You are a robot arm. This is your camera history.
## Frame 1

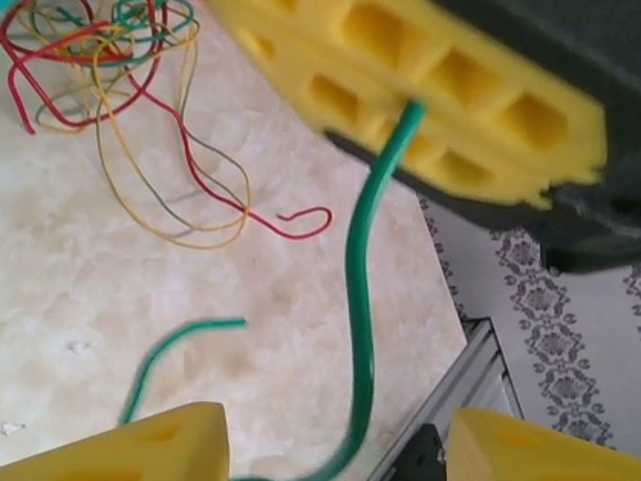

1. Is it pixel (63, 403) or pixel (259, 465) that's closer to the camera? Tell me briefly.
Should be pixel (63, 403).
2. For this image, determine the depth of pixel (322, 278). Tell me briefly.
Somewhere near 517 mm.
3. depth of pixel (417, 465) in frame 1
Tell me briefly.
It's roughly 555 mm from the lens.
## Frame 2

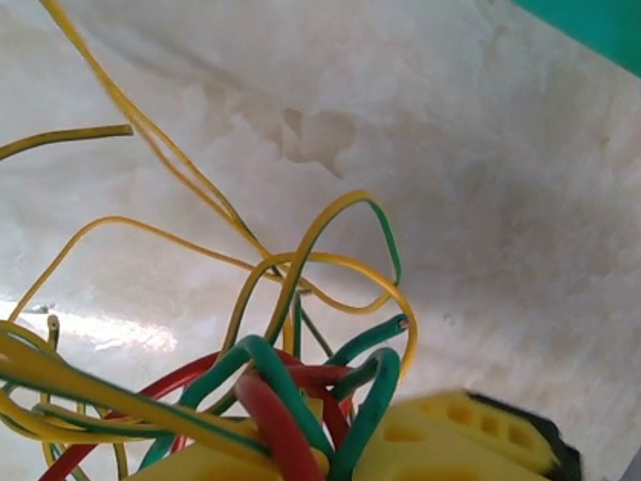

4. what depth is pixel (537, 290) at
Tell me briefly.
It's about 407 mm away.
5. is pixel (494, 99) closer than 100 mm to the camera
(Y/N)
N
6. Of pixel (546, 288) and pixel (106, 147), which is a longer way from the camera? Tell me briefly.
I'd go with pixel (546, 288).
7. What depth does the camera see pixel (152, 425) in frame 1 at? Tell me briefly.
Approximately 85 mm.
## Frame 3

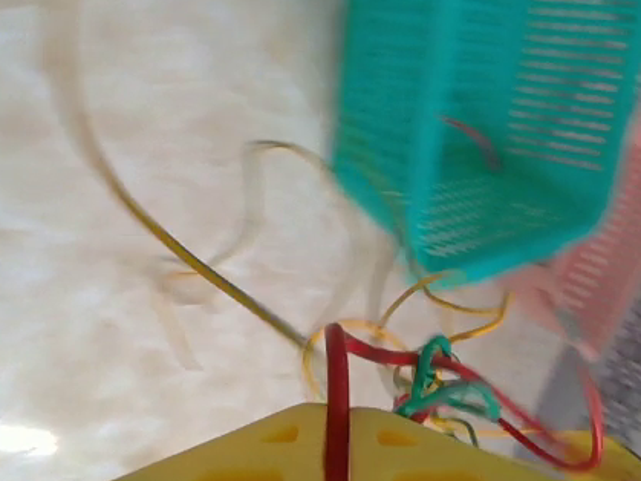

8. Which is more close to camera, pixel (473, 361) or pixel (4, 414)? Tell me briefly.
Pixel (4, 414), it seems.
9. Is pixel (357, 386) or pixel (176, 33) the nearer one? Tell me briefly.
That would be pixel (176, 33).
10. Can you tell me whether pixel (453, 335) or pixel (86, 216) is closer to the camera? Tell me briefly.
pixel (86, 216)
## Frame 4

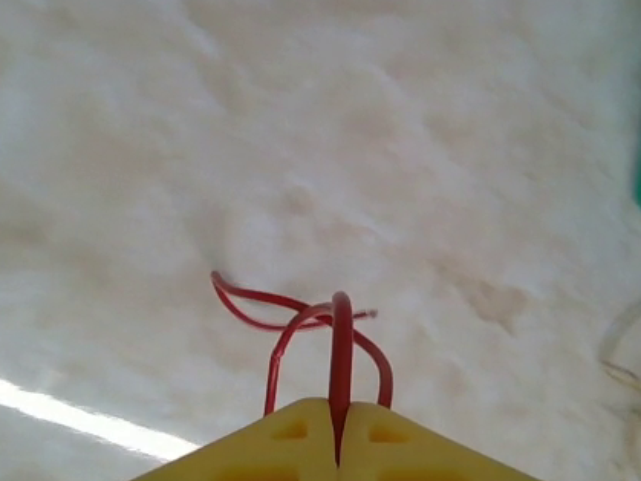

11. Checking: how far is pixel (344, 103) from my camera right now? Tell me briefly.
Around 279 mm.
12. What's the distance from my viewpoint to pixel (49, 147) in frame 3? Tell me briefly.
Maybe 283 mm.
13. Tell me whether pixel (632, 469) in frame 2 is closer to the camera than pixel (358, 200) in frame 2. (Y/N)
N
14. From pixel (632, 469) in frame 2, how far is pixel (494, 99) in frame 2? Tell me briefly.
I'd say 568 mm.
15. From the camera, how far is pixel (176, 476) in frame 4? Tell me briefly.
Maybe 71 mm.
